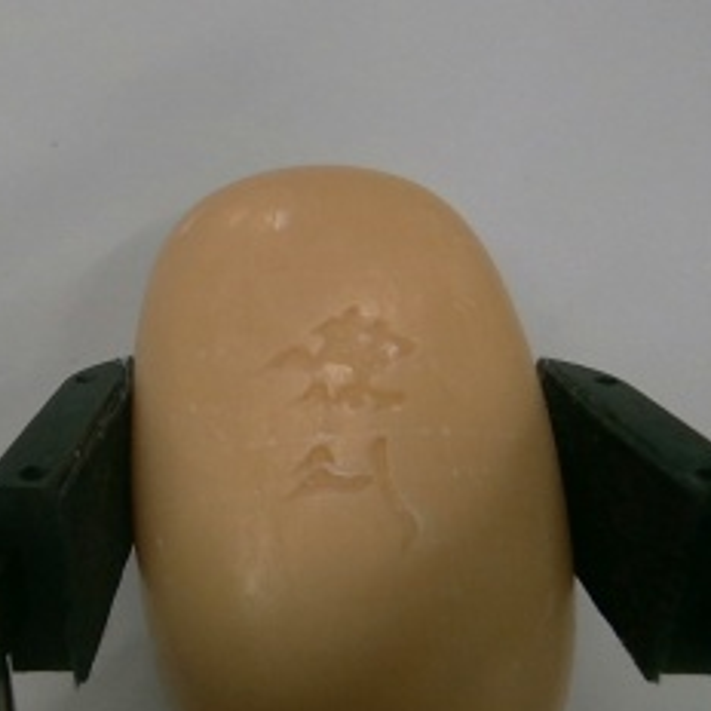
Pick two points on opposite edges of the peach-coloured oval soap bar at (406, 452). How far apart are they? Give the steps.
Real span: about 5.3 cm
Edges: (136, 452), (553, 452)
Span in pixels = 553 - 136 = 417 px
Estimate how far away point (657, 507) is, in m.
0.07
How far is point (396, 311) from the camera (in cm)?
8.4
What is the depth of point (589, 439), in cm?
8.1
